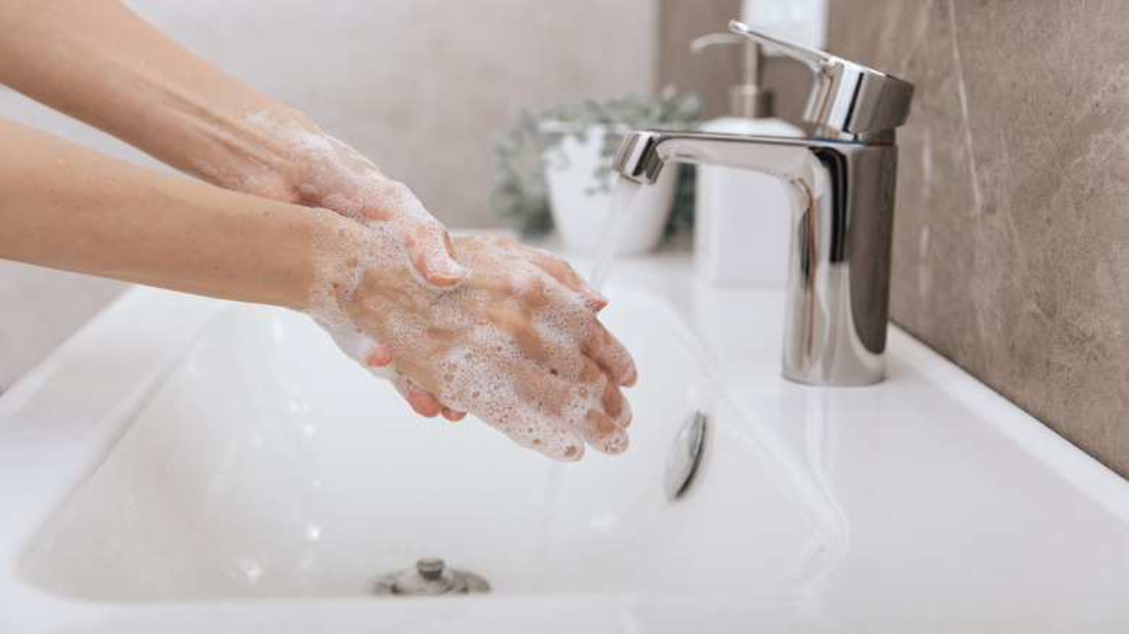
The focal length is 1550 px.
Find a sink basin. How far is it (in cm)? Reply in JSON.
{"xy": [408, 487], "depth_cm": 93.3}
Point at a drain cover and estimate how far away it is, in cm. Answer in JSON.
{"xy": [430, 581], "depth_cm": 82.9}
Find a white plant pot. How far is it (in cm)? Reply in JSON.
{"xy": [595, 194], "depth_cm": 118.8}
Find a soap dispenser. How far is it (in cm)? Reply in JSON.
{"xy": [734, 187], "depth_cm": 105.3}
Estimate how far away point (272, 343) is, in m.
1.017
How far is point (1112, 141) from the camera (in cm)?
72.7
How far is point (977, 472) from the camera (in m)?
0.759
